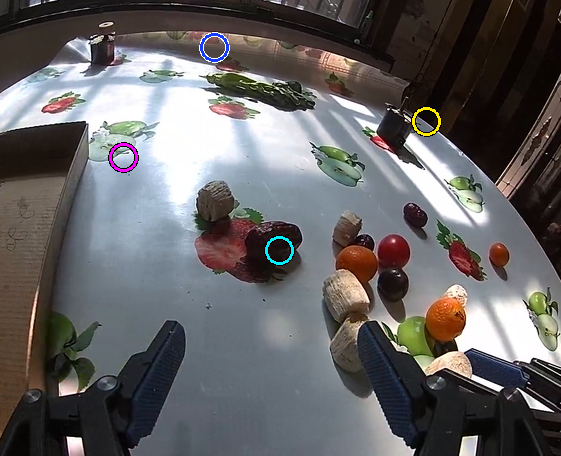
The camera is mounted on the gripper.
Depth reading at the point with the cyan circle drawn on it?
That's 19.5 centimetres.
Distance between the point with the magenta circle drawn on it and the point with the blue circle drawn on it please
Looks like 46.7 centimetres.
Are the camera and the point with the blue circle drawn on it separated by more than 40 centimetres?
yes
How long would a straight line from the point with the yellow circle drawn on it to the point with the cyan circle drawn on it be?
Close to 149.7 centimetres.
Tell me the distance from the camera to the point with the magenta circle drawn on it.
It's about 24.4 centimetres away.
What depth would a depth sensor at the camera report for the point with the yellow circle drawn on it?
The point with the yellow circle drawn on it sits about 132.1 centimetres away.
